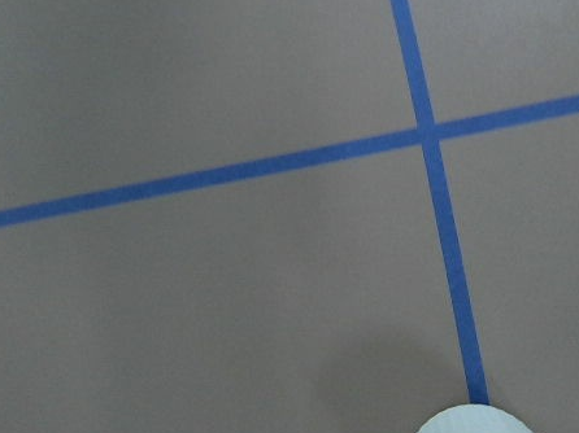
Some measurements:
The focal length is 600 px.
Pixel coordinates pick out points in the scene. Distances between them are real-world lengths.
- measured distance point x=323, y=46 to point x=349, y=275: 5.3in.
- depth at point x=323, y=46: 13.6in.
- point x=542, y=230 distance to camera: 12.4in.
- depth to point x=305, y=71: 13.7in.
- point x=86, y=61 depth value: 14.8in.
